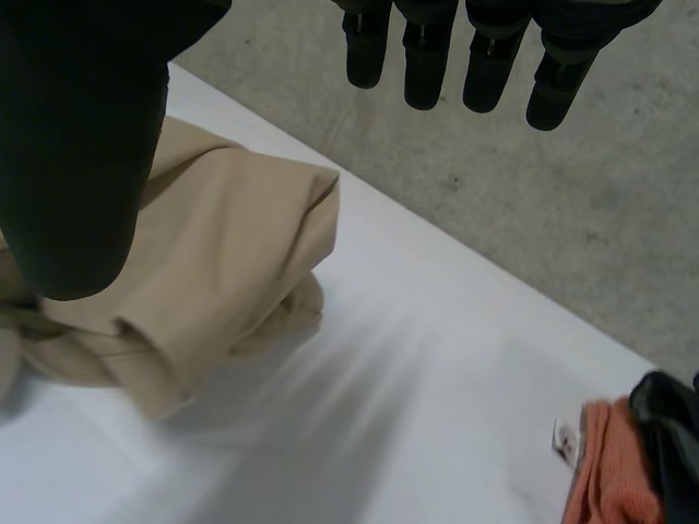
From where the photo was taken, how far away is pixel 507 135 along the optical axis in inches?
23.10

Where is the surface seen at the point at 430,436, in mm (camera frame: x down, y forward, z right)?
(128, 308, 61)

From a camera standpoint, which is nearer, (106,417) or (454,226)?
(106,417)

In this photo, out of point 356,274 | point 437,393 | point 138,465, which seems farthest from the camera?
point 356,274

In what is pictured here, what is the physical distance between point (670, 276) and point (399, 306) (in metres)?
0.386

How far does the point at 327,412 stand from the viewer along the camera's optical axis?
289mm

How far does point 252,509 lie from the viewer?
21.8cm

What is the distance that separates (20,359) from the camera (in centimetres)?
22.8

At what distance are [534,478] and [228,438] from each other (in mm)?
227

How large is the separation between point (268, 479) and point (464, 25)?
1.905 feet

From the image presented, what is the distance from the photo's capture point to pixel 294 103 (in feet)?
2.338

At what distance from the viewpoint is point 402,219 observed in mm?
629

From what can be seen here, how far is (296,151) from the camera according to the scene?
2.239 ft

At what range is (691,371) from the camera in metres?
0.574

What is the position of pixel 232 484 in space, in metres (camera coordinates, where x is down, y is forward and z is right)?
(0.119, 0.225, -0.060)

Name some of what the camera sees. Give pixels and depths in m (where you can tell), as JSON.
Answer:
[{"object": "bunched leg", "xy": [220, 263]}, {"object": "orange cloth", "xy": [612, 480], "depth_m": 0.310}]

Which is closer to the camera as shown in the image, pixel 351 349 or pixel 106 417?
pixel 106 417

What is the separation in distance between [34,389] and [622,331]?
66.6cm
